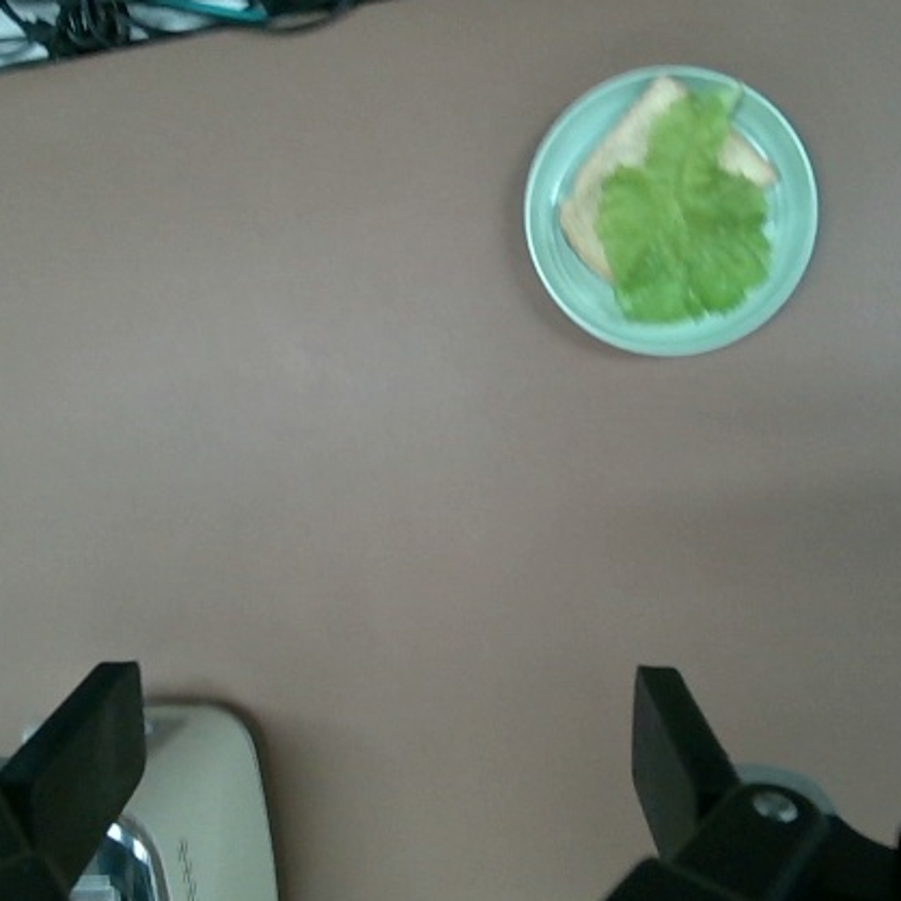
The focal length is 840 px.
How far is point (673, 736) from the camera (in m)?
0.125
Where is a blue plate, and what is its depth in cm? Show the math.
Pixel: (585, 296)
Endpoints: (527, 211), (815, 211)
Span in the image = 815 - 527 = 288 px
Real span ≈ 19.9 cm
Distance = focal length * real span / span in the image = 840 * 19.9 / 288 = 58.0 cm
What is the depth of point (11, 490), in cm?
67.8
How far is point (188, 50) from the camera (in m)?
0.651
